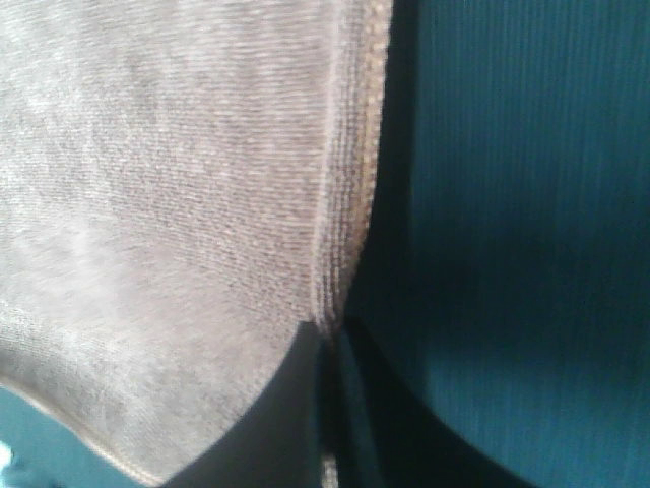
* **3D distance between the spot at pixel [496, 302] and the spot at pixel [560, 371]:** 2.0 centimeters
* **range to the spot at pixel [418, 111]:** 10.7 centimeters
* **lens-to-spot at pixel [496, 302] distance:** 11.3 centimeters
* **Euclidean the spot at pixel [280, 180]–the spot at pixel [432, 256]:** 4.1 centimeters
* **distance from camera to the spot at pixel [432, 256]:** 11.6 centimeters
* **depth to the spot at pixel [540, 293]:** 10.7 centimeters
